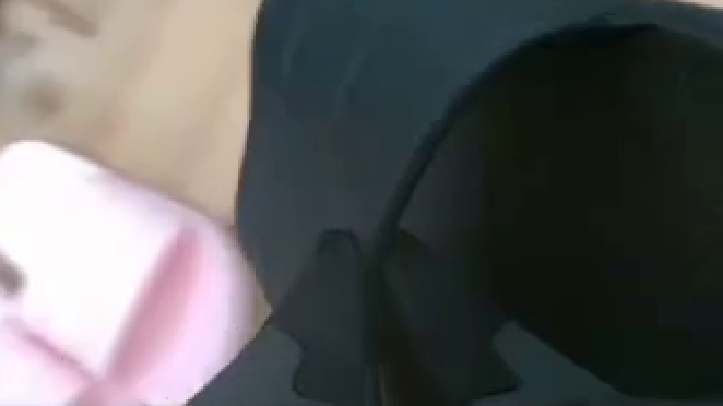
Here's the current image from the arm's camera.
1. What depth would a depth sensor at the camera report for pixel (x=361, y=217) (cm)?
11.0
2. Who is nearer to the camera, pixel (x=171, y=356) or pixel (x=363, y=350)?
pixel (x=363, y=350)
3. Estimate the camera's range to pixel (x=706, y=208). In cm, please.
13.2
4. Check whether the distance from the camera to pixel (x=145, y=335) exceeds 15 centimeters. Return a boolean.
True
